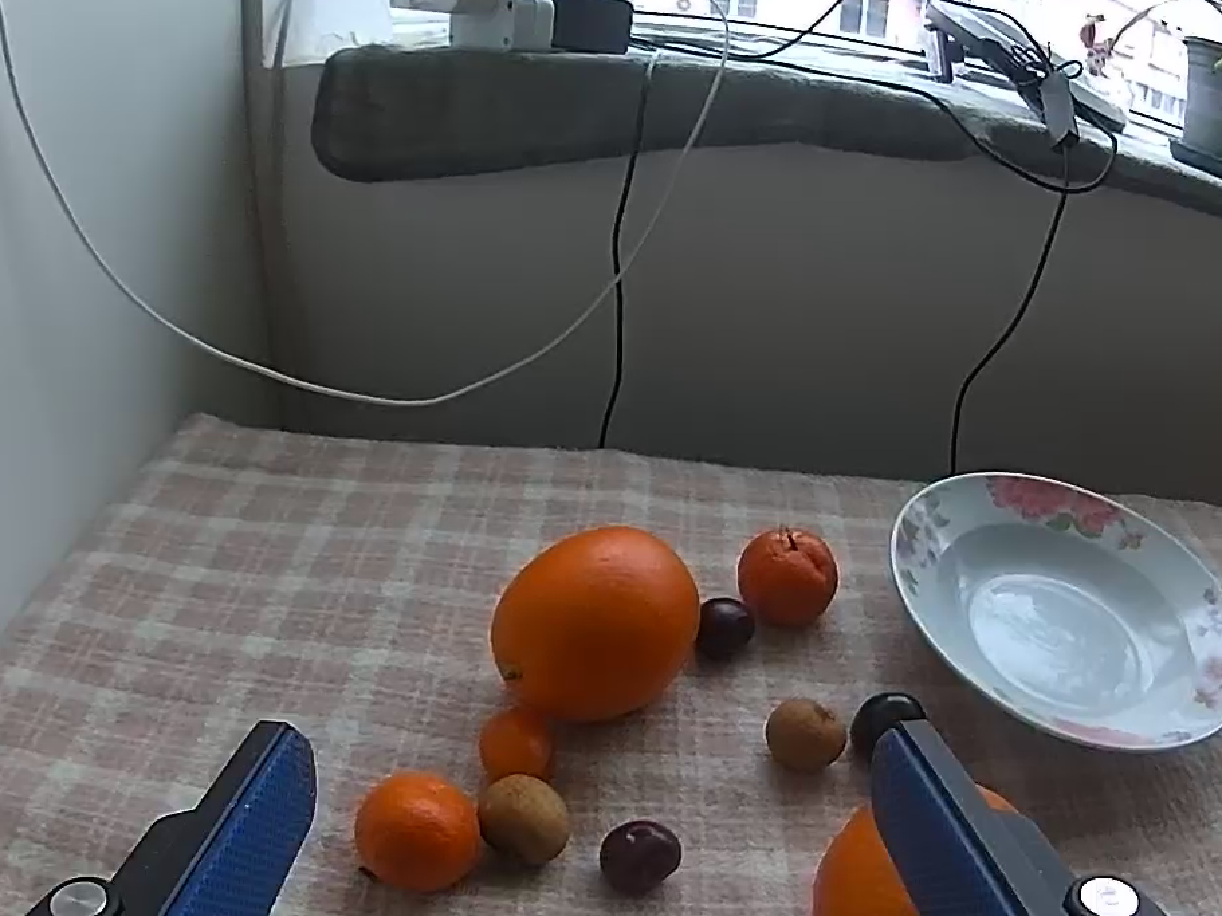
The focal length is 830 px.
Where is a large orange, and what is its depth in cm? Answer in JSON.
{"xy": [597, 625], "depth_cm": 26.5}
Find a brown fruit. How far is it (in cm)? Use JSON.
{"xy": [806, 734], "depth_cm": 26.6}
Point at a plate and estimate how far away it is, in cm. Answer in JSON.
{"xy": [1045, 589], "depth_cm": 35.1}
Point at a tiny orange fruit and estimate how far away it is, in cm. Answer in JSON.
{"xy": [419, 837], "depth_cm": 21.7}
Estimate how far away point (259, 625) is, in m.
0.32
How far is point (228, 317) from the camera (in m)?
0.50
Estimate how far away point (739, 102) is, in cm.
45.3
